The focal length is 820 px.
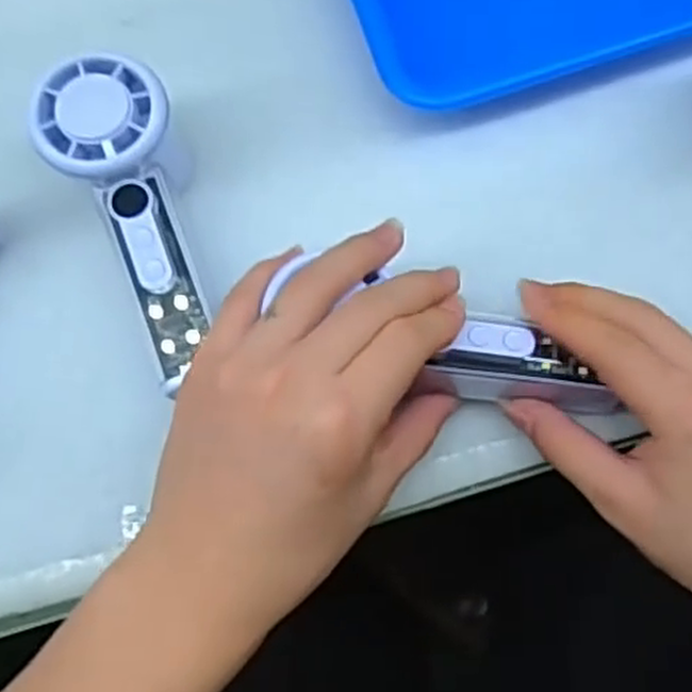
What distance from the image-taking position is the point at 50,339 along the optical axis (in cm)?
41.2

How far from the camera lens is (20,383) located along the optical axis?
1.325 feet

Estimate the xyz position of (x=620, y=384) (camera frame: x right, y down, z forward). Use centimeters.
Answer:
(11.0, 1.5, 31.5)

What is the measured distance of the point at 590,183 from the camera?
1.311ft

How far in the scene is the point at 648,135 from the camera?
1.311 feet

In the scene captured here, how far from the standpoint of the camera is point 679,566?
12.49 inches

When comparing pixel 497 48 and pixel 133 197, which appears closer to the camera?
pixel 133 197

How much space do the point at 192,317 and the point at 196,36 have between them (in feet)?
0.58

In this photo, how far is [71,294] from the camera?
1.366 ft

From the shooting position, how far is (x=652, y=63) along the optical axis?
1.340 feet

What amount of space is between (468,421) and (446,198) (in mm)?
113

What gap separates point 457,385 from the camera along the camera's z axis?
0.36 metres

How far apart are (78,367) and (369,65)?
0.666 ft

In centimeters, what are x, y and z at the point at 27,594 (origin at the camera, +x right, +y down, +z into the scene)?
(-13.3, 10.5, 37.4)

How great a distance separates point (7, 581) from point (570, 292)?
269mm

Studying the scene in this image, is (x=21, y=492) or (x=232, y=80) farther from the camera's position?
(x=232, y=80)

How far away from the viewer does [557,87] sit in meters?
0.41

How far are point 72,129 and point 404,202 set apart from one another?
0.15 metres

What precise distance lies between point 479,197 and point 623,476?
158 millimetres

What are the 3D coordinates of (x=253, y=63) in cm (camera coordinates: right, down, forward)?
(-4.7, -15.2, 44.7)
